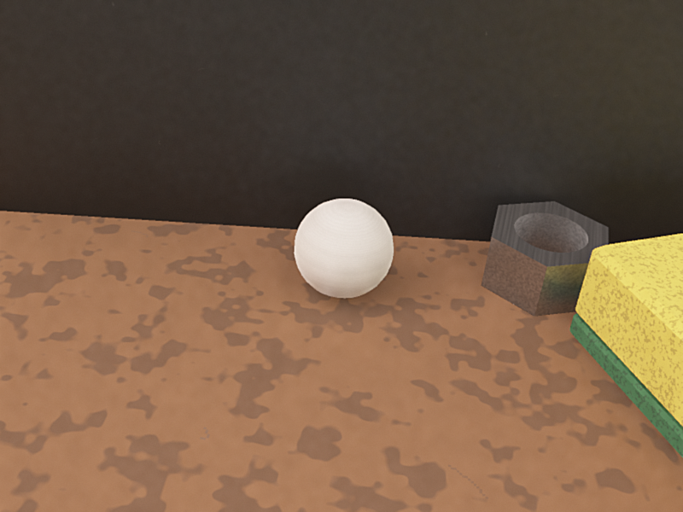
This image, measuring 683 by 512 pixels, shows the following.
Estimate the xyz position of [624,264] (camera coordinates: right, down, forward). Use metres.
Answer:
(0.070, 0.002, 0.221)

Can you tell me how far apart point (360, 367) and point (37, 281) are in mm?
91

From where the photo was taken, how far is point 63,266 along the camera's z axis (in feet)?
0.810

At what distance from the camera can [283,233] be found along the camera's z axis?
0.271 meters

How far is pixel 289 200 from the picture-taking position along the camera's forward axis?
26.7 centimetres

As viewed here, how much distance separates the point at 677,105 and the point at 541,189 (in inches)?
1.75

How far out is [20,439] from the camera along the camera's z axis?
193 millimetres

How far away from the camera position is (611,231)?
27.6 centimetres

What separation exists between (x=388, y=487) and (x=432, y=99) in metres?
0.112

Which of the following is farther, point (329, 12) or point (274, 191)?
point (274, 191)

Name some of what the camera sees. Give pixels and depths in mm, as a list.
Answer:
- nut (536, 268): 240 mm

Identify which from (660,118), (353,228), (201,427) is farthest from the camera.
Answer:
(660,118)

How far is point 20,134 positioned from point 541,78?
148mm

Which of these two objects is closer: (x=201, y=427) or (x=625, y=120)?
(x=201, y=427)

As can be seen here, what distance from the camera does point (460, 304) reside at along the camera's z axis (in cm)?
24.9

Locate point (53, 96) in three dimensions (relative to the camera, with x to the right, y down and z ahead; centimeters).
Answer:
(-8.0, -4.4, 24.7)

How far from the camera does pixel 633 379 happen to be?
0.719ft

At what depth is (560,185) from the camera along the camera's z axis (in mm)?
267
